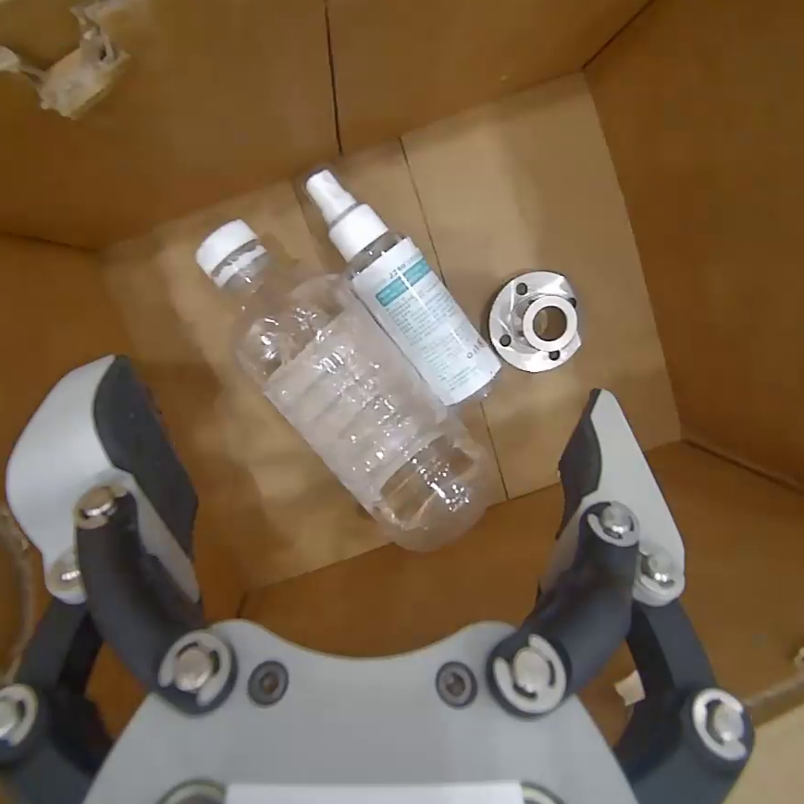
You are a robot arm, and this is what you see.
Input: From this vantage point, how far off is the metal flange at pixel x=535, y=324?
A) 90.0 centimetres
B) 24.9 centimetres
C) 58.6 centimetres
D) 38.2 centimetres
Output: B)
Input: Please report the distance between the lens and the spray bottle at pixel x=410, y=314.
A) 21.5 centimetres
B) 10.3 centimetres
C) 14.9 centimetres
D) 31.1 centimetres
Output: A)
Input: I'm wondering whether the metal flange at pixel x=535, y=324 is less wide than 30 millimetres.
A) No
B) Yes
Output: A)
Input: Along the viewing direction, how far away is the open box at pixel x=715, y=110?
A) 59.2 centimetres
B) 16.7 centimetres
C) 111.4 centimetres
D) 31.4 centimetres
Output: B)
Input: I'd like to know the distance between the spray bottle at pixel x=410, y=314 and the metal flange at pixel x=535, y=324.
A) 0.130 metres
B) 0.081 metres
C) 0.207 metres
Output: B)
